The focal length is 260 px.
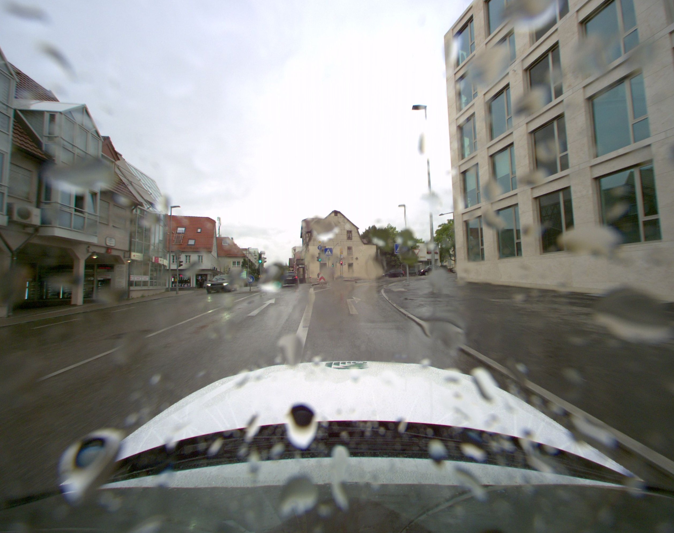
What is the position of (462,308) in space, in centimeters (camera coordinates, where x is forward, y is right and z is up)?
(845, 415, -137)

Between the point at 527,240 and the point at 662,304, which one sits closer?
the point at 662,304

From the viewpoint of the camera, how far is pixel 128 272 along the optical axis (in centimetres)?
1672

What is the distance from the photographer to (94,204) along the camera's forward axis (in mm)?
13506

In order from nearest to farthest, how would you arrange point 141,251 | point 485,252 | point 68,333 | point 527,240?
point 68,333 → point 527,240 → point 485,252 → point 141,251

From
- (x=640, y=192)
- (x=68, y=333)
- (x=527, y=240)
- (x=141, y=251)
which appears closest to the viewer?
(x=68, y=333)

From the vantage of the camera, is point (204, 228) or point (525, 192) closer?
point (525, 192)

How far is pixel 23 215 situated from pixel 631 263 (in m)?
24.2

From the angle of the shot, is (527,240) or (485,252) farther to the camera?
(485,252)

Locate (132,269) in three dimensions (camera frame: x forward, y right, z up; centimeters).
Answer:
(1749, -1359, -22)

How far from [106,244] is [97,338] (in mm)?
11930

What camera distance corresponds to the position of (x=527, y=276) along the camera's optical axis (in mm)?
14445

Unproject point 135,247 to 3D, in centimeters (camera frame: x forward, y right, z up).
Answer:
(1783, -1363, 126)

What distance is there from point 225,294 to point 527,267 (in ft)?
61.7

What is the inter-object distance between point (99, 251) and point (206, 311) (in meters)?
10.3

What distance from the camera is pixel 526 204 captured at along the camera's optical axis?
14437 mm

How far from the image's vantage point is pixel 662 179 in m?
9.29

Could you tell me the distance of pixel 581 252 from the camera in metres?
11.8

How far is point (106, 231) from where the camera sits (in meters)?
15.0

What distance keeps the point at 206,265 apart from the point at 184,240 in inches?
221

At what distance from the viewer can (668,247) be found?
30.2 feet

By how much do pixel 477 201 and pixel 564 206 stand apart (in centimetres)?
596

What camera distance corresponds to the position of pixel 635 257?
1007 centimetres
